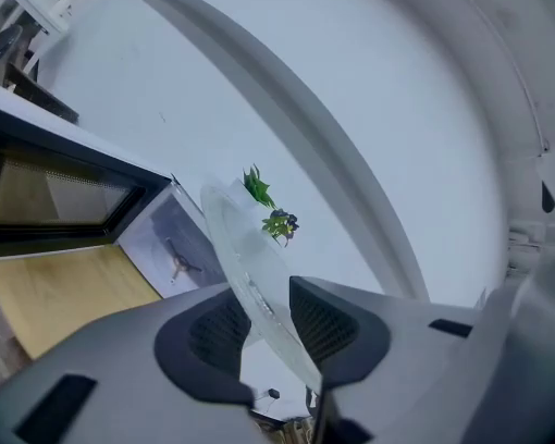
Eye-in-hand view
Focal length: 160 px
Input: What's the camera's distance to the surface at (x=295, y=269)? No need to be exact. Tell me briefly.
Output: The surface at (x=295, y=269) sits 72 centimeters from the camera.
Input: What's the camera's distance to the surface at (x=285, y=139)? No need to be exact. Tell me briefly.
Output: The surface at (x=285, y=139) sits 62 centimeters from the camera.
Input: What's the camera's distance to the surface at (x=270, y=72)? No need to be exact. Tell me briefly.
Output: The surface at (x=270, y=72) sits 49 centimeters from the camera.
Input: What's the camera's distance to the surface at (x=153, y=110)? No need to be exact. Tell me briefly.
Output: The surface at (x=153, y=110) sits 53 centimeters from the camera.
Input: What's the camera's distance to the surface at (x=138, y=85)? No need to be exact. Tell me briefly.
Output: The surface at (x=138, y=85) sits 49 centimeters from the camera.
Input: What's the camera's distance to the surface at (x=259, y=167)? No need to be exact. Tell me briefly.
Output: The surface at (x=259, y=167) sits 63 centimeters from the camera.
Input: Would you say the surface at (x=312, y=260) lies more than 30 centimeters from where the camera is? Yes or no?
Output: yes
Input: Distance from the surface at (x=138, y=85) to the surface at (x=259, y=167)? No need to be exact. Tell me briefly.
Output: Going straight from the surface at (x=259, y=167) to the surface at (x=138, y=85) covers 77 centimeters.
